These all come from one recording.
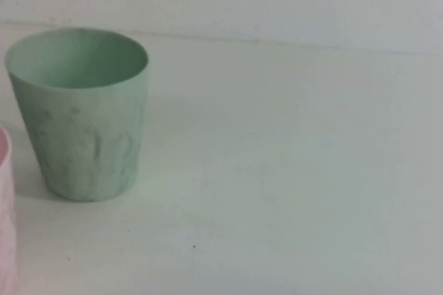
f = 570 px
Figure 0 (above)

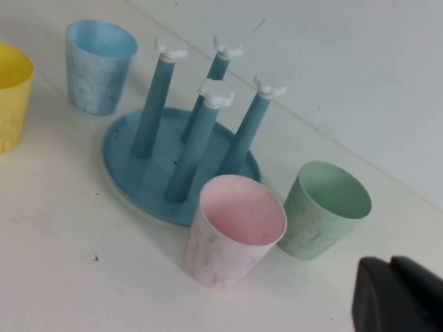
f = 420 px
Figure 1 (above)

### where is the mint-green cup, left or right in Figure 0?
Left.

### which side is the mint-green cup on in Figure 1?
Right.

